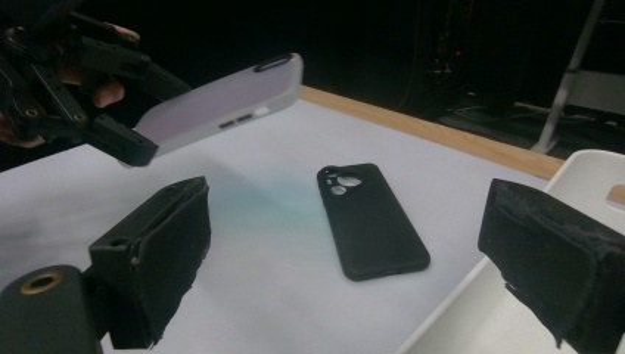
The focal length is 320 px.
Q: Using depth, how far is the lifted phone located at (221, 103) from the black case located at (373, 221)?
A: ~181 mm
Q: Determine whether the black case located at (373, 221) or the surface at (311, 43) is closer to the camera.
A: the black case located at (373, 221)
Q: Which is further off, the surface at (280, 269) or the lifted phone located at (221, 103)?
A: the surface at (280, 269)
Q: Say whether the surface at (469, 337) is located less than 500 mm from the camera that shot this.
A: yes
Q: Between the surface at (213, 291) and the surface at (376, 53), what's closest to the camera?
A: the surface at (213, 291)
